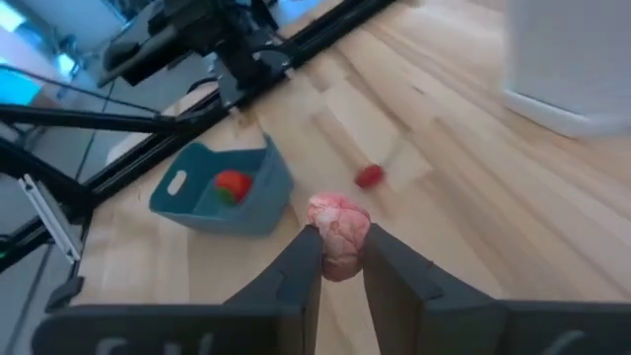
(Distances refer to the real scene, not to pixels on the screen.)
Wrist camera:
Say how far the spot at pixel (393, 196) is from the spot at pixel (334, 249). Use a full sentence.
In the real scene, the spot at pixel (393, 196) and the spot at pixel (334, 249) are separated by 20.1cm, point to point.
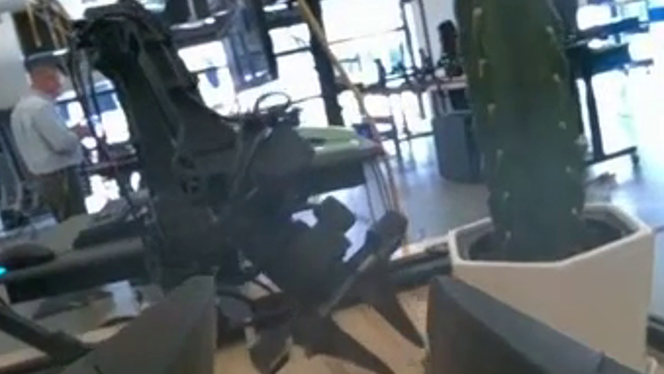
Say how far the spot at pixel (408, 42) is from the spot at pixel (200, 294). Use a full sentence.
In the real scene, the spot at pixel (408, 42) and the spot at pixel (200, 294) are separated by 496.6cm, point to point.
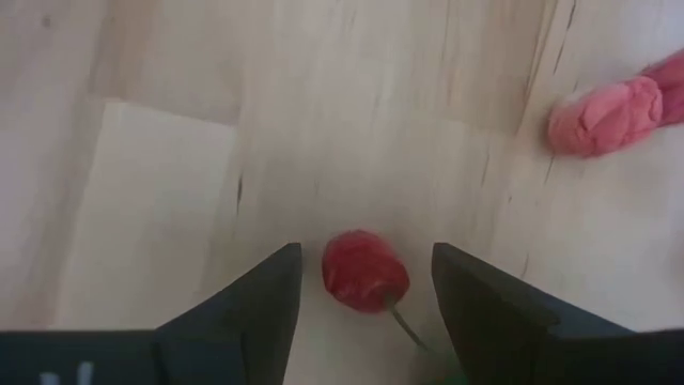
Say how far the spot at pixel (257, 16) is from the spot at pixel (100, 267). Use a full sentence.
In the real scene, the spot at pixel (257, 16) and the spot at pixel (100, 267) are separated by 9.2cm, point to point.
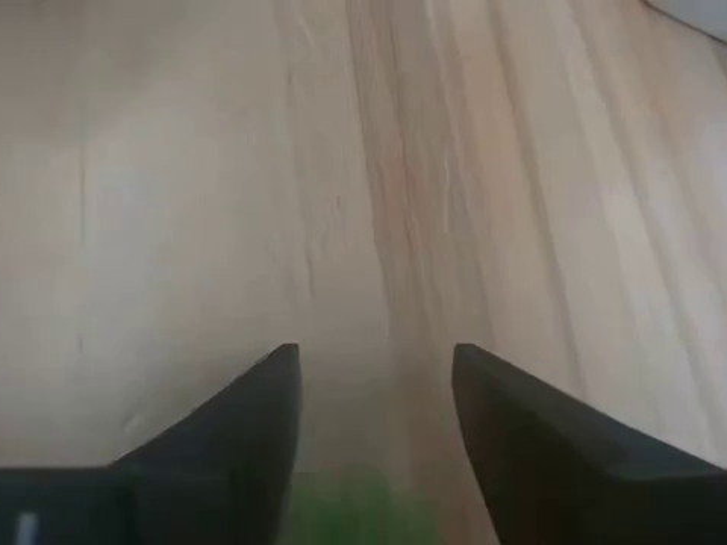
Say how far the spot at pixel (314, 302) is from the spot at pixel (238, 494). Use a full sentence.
In the real scene, the spot at pixel (314, 302) and the spot at pixel (238, 494) are separated by 6.1cm, point to point.
